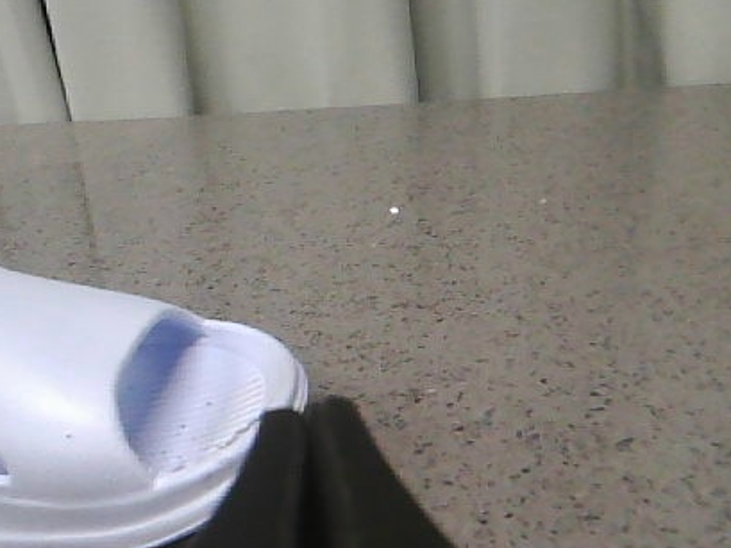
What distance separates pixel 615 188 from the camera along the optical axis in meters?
0.443

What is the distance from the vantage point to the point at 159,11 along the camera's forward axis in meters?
0.612

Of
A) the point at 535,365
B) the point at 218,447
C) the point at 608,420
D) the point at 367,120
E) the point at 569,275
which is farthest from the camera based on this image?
the point at 367,120

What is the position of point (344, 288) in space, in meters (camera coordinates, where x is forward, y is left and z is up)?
(0.365, 0.009, -0.006)

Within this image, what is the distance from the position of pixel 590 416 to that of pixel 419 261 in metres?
0.127

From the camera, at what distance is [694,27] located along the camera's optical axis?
59.6cm

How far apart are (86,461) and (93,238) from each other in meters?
0.234

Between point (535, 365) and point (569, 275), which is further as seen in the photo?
point (569, 275)

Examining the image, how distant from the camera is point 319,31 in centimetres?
60.7

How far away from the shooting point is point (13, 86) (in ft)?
2.114

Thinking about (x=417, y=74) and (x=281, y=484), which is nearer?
(x=281, y=484)

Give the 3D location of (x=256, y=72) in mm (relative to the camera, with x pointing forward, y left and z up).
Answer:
(639, 81, 150)

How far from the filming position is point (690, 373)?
293 millimetres

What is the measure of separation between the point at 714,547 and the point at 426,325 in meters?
0.132

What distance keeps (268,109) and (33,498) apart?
1.516ft

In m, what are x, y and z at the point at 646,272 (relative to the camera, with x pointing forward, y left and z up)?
(0.361, -0.112, 0.001)

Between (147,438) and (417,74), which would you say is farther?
(417,74)

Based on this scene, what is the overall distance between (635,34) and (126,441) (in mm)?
505

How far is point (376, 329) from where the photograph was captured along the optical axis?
33.1 cm

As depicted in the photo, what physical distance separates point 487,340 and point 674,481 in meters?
0.088

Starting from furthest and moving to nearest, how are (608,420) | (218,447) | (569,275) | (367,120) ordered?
(367,120) > (569,275) > (608,420) > (218,447)

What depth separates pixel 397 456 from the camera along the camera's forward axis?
263 mm

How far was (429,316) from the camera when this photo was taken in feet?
1.111
